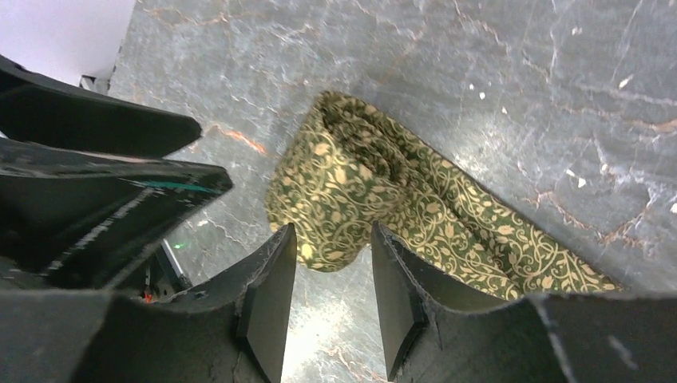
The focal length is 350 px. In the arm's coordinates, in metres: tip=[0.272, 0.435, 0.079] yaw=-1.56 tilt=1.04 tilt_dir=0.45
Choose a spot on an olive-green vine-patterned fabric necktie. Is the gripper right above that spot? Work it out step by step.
Olive-green vine-patterned fabric necktie: at (360, 175)
Where the gripper would land: (343, 229)
Gap right in the picture ≈ 0.013 m
Gap up in the picture ≈ 0.024 m
Picture right, in the arm's axes = (cos(yaw), sin(yaw)) = (cos(-1.56), sin(-1.56)) = (0.011, -1.000)
Picture up, in the arm's axes = (-sin(yaw), cos(yaw)) = (1.000, 0.011)
Move = gap right × picture right + gap up × picture up = 0.013 × (0.011, -1.000) + 0.024 × (1.000, 0.011) = (0.024, -0.013) m
Goal = tip + move = (0.272, 0.435) + (0.024, -0.013) = (0.296, 0.422) m
Length of the move = √(0.024² + (-0.013)²) = 0.027 m
Lined up (within 0.02 m)? 0.027 ≥ 0.02, so no
